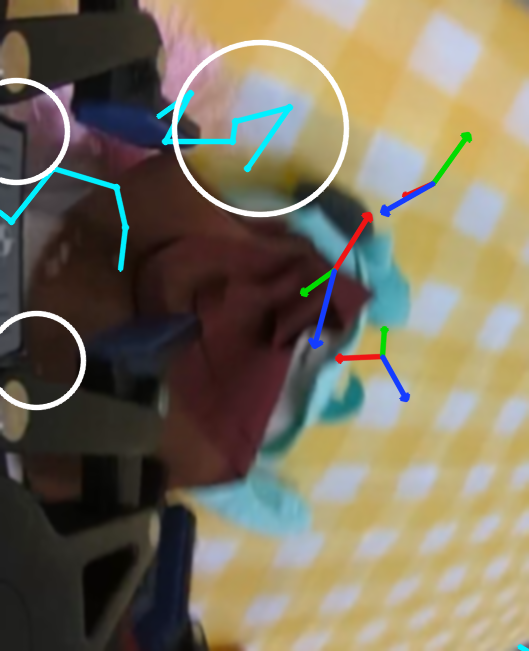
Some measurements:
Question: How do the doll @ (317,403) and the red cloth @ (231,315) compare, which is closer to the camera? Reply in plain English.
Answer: The red cloth is nearer.

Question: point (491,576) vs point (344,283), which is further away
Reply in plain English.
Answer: Point (491,576) lies farther out.

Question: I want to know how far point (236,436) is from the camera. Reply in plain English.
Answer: That's 19.2cm.

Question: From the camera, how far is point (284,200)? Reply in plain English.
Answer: I'd say 19.5cm.

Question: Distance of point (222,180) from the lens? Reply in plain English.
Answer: Depth: 21.1cm.

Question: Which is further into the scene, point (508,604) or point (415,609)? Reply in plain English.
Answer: Probably point (508,604).

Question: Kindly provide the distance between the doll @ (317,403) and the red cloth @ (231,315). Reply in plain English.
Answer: Close to 5.4cm.

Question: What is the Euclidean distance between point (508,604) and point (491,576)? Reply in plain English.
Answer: 11.0cm

